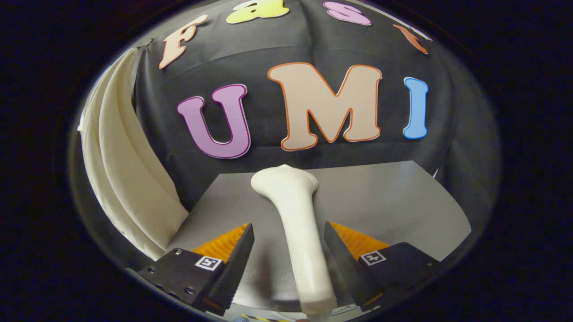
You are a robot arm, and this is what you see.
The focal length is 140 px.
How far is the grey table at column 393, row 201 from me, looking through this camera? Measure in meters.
0.243m
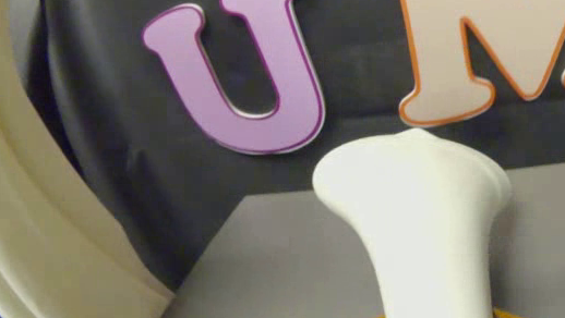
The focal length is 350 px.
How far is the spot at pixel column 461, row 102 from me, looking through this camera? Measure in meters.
0.367m
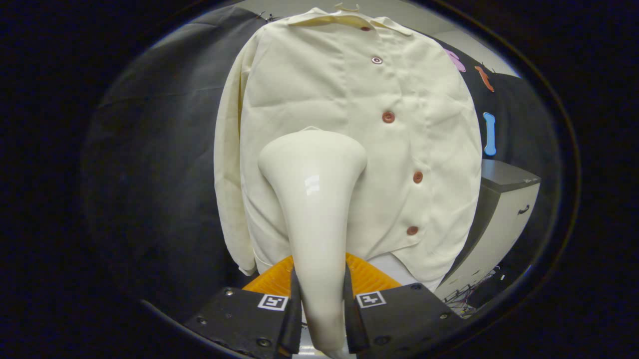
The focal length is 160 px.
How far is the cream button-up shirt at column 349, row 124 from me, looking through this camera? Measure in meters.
0.153m
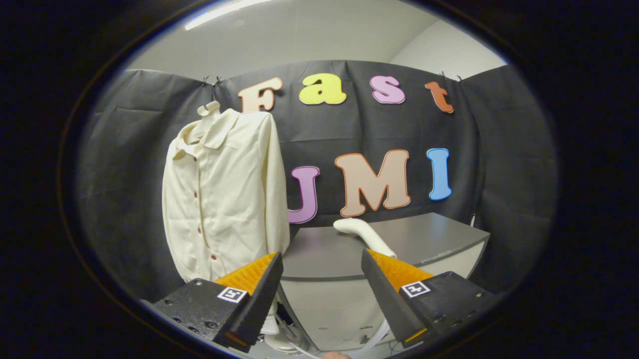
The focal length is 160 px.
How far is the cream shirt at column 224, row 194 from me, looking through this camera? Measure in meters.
0.300m
